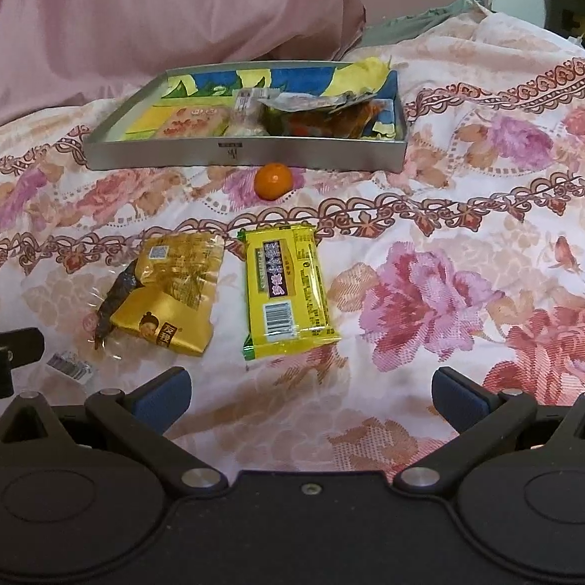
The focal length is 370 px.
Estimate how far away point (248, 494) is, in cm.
5.3
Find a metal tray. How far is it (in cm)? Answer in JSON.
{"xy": [247, 156], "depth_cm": 34.1}
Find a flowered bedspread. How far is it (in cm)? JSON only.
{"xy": [482, 256], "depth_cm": 26.4}
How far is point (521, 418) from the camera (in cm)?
7.2
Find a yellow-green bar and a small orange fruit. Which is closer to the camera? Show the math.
Yellow-green bar: pixel (287, 293), depth ≈ 23.4 cm
Small orange fruit: pixel (275, 181), depth ≈ 30.8 cm
Depths: 23.4 < 30.8
Closer: yellow-green bar
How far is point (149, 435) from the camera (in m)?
0.067
